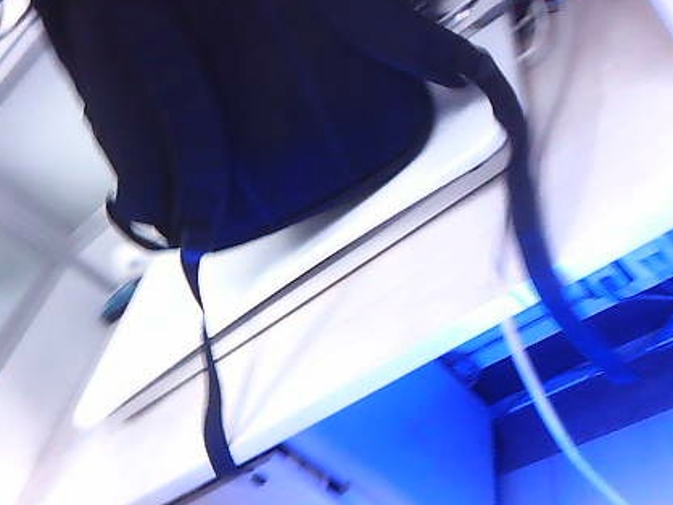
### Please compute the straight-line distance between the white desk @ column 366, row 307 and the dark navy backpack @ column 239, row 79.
24.6 cm

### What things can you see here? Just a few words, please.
Backpack, straps, flat white object, pale desk, white cable

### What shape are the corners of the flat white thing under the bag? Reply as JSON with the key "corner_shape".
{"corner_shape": "rounded"}

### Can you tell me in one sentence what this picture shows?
A tilted, slightly blurry view shows a dark backpack with dangling straps resting on a flat white object on a pale desk, with a blue-tinted area below.

